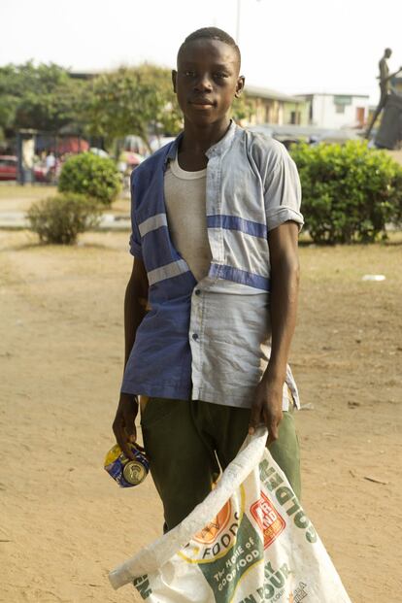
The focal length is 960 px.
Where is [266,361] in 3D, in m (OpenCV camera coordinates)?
(0.16, 0.15, 2.39)

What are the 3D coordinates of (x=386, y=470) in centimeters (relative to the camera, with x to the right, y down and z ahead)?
(86, 78, 443)

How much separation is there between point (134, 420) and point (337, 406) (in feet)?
10.5

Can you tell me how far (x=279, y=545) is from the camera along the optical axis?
2.26 m

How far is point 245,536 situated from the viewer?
2258 millimetres

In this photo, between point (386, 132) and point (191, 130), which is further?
point (386, 132)

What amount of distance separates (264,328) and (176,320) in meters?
0.22

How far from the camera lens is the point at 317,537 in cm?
227

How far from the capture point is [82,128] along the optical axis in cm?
5431

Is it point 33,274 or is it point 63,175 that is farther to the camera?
point 63,175

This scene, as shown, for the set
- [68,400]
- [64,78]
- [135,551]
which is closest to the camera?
[135,551]

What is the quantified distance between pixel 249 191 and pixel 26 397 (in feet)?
12.4

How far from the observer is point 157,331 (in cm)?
242

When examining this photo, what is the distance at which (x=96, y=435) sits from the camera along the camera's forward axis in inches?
198

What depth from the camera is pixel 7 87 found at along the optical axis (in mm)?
59188

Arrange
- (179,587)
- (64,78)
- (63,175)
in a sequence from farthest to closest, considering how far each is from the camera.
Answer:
(64,78) > (63,175) > (179,587)

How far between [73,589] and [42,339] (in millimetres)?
4467

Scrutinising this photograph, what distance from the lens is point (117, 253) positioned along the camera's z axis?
13367mm

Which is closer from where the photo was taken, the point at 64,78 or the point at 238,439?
the point at 238,439

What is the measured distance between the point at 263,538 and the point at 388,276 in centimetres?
875

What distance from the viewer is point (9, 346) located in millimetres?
7312

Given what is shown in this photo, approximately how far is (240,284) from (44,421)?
10.4 feet

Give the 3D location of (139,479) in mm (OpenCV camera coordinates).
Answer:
(-165, 475, 2557)
